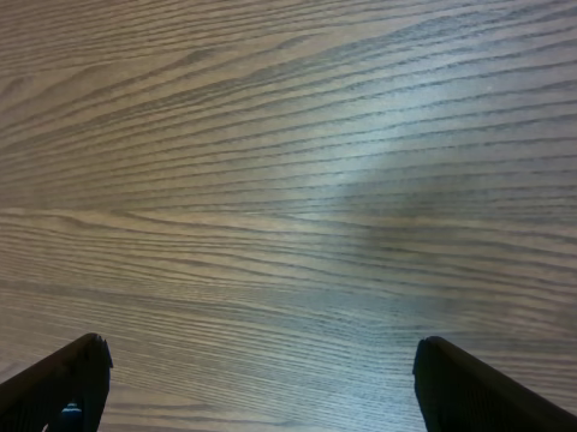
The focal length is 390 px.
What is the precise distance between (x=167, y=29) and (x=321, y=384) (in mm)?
288

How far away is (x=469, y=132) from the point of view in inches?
9.39

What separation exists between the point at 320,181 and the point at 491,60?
12.1 centimetres

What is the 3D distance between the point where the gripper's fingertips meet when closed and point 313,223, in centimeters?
18.3

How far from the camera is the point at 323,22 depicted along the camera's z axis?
25.1 cm

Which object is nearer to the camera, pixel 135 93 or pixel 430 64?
pixel 430 64

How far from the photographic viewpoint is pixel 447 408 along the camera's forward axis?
8.2 centimetres

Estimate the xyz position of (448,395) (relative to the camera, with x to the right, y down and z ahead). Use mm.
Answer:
(32, 36, 81)

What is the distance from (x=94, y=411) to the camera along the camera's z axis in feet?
0.278

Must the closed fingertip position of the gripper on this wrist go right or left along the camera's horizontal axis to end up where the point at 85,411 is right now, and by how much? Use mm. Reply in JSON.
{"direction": "left", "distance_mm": 37}

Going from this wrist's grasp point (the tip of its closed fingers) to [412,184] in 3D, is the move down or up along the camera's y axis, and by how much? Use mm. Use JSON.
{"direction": "up", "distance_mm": 55}

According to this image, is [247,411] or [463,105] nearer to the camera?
[463,105]

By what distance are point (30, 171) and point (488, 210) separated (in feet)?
1.221

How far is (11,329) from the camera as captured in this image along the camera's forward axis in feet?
1.247

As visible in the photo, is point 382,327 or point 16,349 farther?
point 16,349

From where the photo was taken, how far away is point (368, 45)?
0.246m

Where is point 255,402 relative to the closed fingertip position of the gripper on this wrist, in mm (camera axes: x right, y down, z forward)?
(-20, 115, 215)

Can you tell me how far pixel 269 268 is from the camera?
28.8 cm

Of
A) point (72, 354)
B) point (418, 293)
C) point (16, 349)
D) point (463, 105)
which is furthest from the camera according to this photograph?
point (16, 349)

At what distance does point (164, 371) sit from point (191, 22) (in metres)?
0.284

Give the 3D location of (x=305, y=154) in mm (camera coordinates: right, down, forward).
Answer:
(11, -42, 268)

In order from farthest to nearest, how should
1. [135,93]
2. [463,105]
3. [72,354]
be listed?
[135,93]
[463,105]
[72,354]

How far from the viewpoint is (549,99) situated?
0.225m

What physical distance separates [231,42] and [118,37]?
0.098 metres

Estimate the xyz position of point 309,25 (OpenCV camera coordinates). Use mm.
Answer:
(13, -124, 254)

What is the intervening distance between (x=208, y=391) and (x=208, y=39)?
0.278 m

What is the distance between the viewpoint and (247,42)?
26.7 cm
